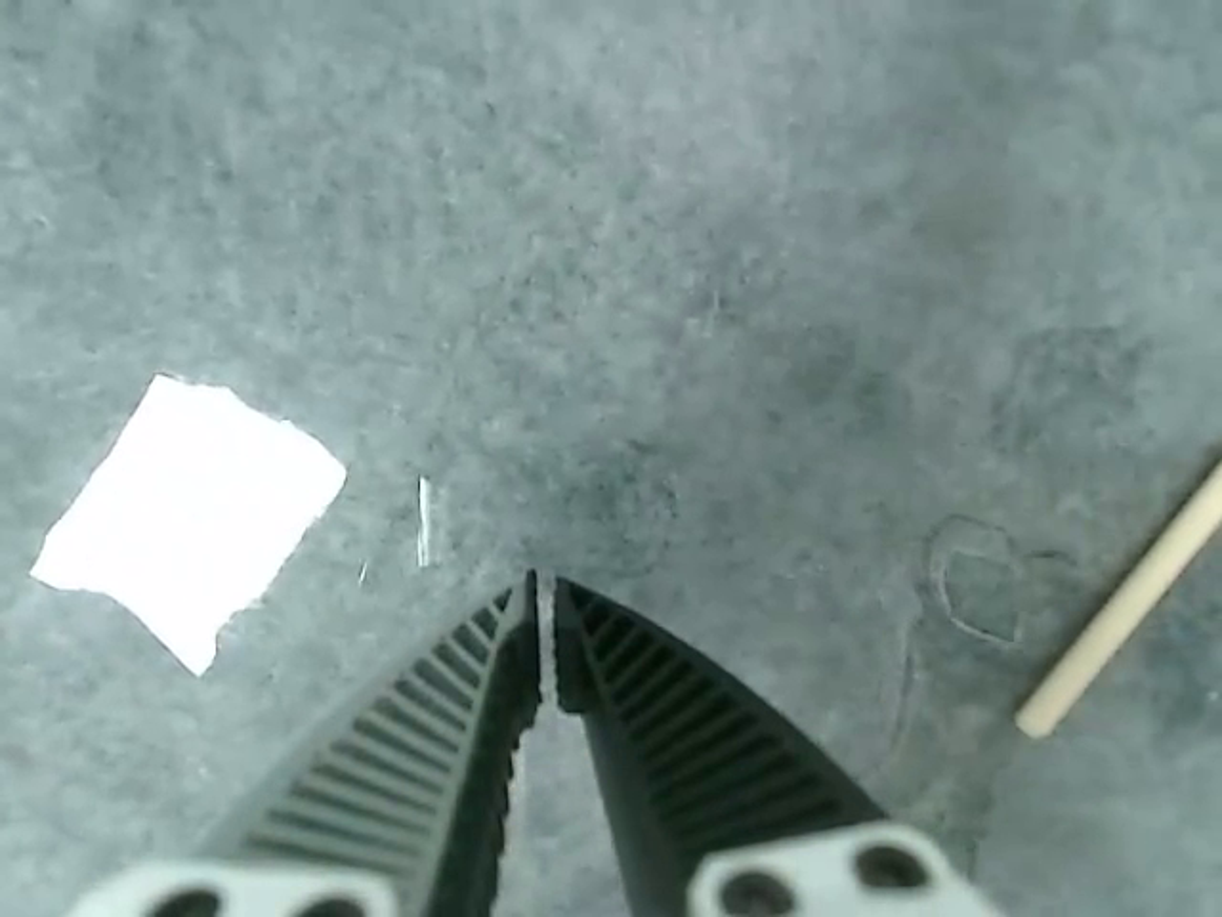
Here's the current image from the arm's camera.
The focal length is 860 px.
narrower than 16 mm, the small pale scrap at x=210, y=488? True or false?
False.
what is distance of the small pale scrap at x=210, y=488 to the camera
13.8 cm.
